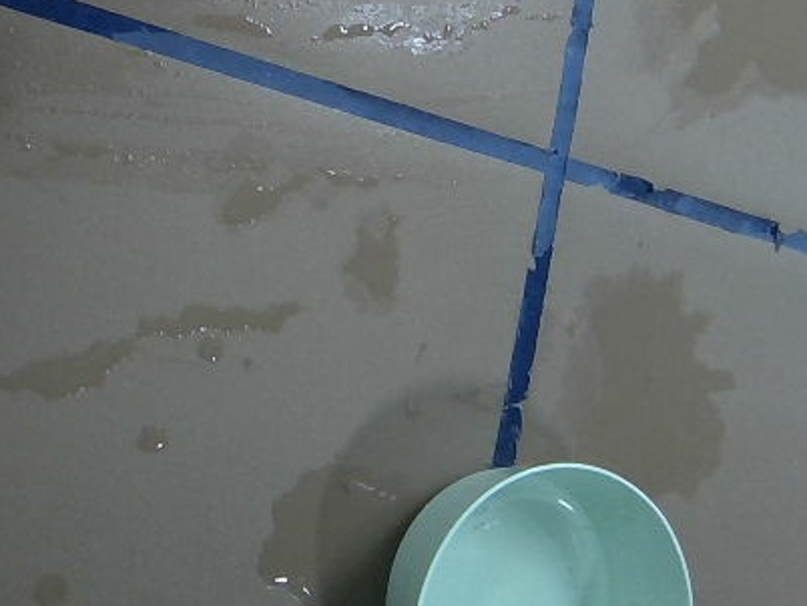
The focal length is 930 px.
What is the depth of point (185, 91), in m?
0.349
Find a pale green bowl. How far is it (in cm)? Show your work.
Position in the image: (549, 554)
Edges: (398, 554), (681, 554)
Apparent size = 681 − 398 = 283 px
Physical size ≈ 10.8 cm
Depth = focal length × physical size / apparent size = 930 × 10.8 / 283 = 35.5 cm
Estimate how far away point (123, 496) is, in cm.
33.0
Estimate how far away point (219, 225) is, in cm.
34.9
